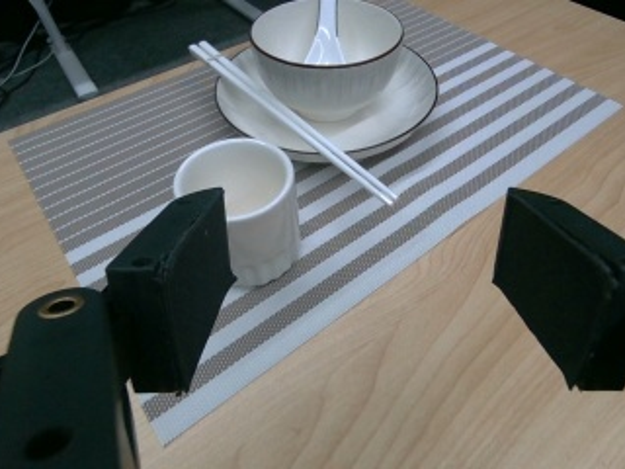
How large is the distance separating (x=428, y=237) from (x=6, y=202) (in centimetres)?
30.9

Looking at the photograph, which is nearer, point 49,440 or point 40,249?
point 49,440

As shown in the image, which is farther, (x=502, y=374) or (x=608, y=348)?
(x=502, y=374)

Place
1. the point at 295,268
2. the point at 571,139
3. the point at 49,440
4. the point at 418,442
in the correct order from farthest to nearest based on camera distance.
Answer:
the point at 571,139, the point at 295,268, the point at 418,442, the point at 49,440

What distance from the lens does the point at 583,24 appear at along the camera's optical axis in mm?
463

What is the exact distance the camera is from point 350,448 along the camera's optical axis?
0.206 meters

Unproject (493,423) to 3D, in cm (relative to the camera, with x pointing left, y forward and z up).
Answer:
(-9.2, 20.9, -9.6)

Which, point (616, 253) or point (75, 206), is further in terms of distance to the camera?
point (75, 206)

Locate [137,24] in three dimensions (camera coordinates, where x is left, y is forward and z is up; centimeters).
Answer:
(79.5, 196.5, 96.0)

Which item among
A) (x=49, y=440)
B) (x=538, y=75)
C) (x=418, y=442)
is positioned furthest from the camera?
(x=538, y=75)

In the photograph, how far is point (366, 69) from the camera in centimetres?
29.0

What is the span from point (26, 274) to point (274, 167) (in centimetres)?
17.8

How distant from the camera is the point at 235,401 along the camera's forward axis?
224 millimetres

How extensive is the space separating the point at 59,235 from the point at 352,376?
22.2 centimetres

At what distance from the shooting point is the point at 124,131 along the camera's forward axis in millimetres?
370

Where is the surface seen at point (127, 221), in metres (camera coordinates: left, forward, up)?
(0.130, 0.305, 0.009)

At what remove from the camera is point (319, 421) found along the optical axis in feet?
0.705

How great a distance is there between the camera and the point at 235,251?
9.11 inches

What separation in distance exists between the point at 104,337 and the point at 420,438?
18.6cm

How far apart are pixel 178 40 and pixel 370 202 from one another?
1870 mm

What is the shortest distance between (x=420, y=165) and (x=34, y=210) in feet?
0.950

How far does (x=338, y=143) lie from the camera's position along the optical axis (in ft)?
1.117

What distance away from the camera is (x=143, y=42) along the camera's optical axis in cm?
186.2
